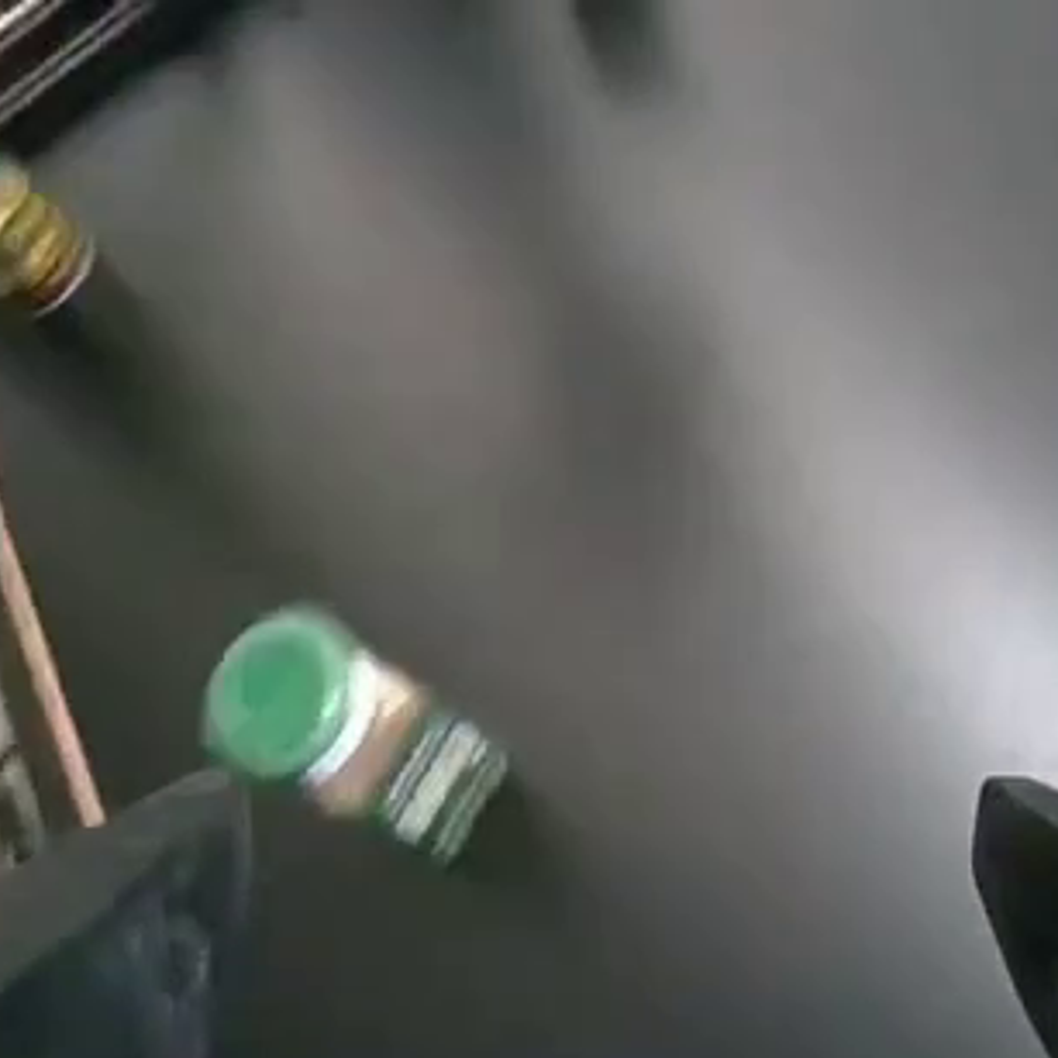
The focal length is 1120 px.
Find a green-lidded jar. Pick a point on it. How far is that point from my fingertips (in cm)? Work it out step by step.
Where the fingertips would meet: pixel (630, 813), depth ≈ 10.9 cm
Green-lidded jar: pixel (318, 721), depth ≈ 28.7 cm
Ahead = object depth - fingertip depth = 28.7 - 10.9 = 17.8 cm
Right of the fingertips ≈ -6.3 cm
Down from the fingertips ≈ 0.7 cm
Distance = sqrt(ahead^2 + right^2 + down^2) = sqrt(17.8^2 + (-6.3)^2 + 0.7^2) = 18.9 cm
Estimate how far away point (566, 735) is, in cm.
38.0
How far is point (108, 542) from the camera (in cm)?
48.5
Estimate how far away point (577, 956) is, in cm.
35.2
